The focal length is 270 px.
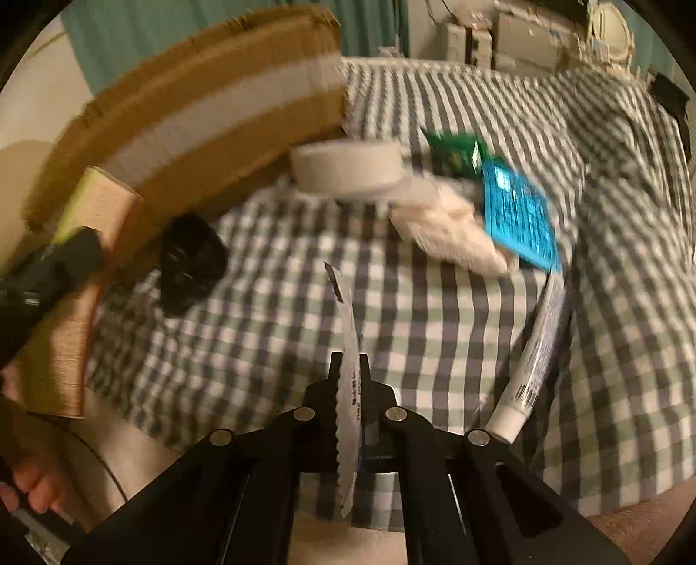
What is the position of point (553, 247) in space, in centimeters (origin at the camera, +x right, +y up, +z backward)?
(15.2, 3.3, -15.4)

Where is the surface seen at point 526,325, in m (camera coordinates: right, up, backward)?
(0.111, -0.021, -0.140)

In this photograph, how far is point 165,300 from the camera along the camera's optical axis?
172 mm

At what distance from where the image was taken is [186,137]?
0.134 meters

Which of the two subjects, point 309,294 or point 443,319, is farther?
point 309,294

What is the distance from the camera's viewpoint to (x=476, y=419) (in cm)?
12.5

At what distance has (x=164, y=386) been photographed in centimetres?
15.4

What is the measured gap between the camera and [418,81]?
306 mm

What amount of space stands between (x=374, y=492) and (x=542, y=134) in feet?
1.299

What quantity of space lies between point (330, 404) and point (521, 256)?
0.481 ft

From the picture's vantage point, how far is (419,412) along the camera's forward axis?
130mm

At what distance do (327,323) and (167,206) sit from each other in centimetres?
15.2

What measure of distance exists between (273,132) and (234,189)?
0.194ft

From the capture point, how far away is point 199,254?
0.583 feet

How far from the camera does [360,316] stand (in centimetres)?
16.2

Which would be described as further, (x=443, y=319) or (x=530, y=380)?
(x=443, y=319)

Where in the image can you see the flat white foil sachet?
(348,391)

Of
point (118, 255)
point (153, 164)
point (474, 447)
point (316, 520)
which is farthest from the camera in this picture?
point (118, 255)
